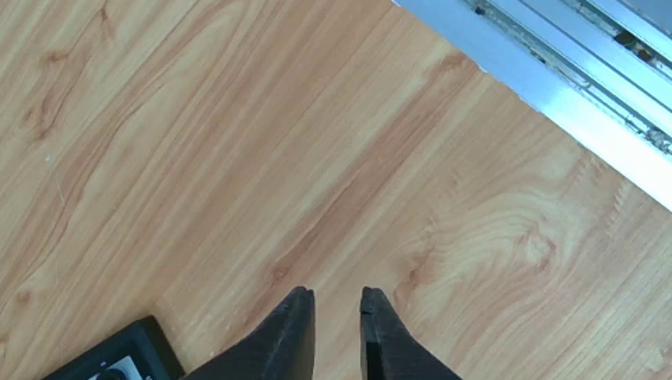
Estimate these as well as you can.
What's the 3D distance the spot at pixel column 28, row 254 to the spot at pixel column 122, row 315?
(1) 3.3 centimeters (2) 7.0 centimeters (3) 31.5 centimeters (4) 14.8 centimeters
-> 2
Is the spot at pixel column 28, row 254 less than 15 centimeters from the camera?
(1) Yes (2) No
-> 2
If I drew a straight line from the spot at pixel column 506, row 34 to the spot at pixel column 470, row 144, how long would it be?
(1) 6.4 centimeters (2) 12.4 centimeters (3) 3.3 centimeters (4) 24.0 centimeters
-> 1
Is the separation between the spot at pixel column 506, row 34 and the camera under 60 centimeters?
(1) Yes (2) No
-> 1
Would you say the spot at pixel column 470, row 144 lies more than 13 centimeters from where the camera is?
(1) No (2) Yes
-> 2
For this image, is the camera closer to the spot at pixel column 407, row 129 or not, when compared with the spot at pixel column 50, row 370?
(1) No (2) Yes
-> 2
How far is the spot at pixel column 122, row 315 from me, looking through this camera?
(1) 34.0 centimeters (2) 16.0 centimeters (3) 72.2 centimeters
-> 1
